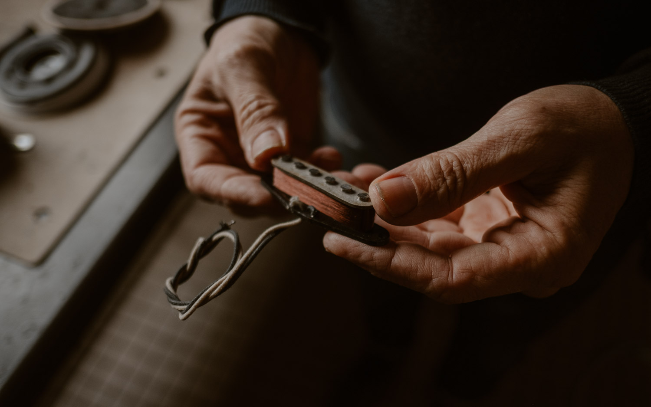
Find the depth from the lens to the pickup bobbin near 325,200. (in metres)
0.215 m from the camera.
